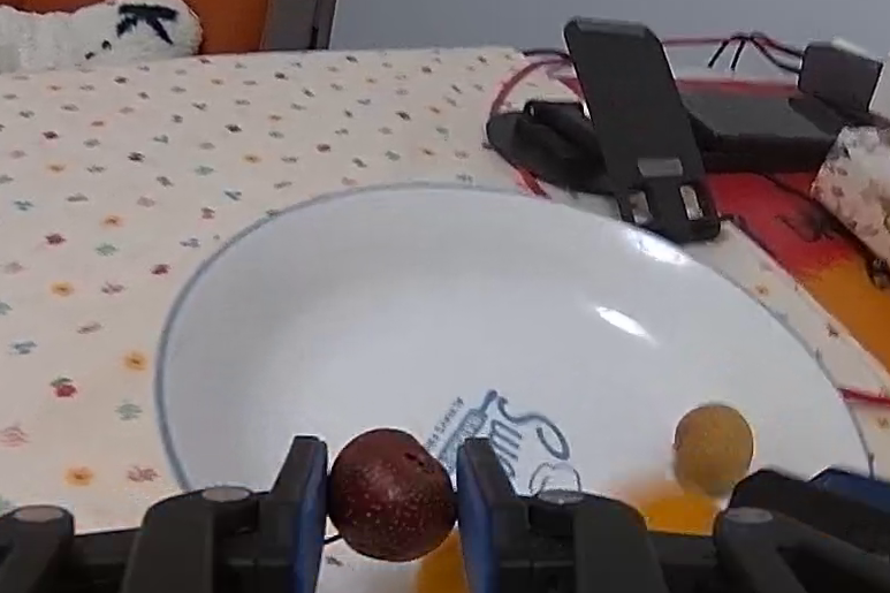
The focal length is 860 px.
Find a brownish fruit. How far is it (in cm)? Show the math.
Position in the image: (392, 501)
Endpoints: (346, 541), (431, 456)
Span in the image = √((431 - 346)² + (541 - 456)²) = 120 px
Physical span ≈ 2.1 cm
Depth = focal length · physical span / span in the image = 860 · 2.1 / 120 = 15.1 cm
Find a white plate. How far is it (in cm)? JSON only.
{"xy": [442, 313], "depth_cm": 29.7}
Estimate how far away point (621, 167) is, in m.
0.39
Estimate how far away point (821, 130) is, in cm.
52.5
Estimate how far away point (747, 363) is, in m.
0.28
